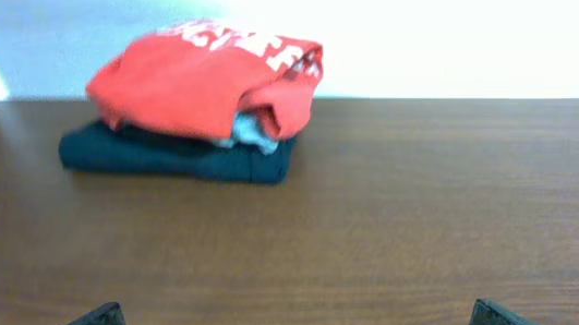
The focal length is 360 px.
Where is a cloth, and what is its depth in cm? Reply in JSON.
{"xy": [131, 151], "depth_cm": 37.8}
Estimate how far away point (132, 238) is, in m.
0.324
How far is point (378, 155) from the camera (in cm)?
43.5
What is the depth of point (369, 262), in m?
0.296
